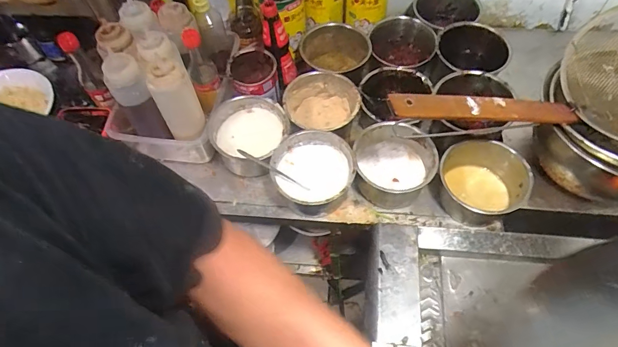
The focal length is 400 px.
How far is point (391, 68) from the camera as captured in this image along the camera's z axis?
85.8 cm

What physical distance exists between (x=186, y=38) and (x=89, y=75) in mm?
228

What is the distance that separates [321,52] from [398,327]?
641mm

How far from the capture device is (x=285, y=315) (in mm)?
365

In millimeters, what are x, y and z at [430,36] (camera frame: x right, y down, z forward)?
(284, -321, 928)

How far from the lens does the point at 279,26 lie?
80.6 centimetres

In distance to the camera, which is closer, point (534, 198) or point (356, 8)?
point (534, 198)

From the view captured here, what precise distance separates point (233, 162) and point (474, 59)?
1.926ft

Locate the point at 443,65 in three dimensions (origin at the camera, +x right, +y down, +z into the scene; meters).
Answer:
(0.301, -0.240, 0.883)

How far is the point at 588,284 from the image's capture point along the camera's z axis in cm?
45.1

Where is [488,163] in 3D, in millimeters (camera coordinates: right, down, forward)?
(347, -19, 763)

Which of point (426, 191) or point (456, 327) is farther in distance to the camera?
point (426, 191)

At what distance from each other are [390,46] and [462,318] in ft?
2.090

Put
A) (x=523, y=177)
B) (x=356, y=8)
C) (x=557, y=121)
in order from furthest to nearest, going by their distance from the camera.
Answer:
1. (x=356, y=8)
2. (x=523, y=177)
3. (x=557, y=121)

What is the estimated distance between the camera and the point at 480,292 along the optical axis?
2.328ft

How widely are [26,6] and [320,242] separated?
0.879 metres

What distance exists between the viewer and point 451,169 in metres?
0.801

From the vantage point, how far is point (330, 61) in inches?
39.35

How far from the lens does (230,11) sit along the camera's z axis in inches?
36.04

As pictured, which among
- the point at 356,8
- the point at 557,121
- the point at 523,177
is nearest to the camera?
the point at 557,121

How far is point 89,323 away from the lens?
0.790 feet

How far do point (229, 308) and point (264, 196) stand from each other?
0.448m

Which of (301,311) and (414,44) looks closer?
(301,311)
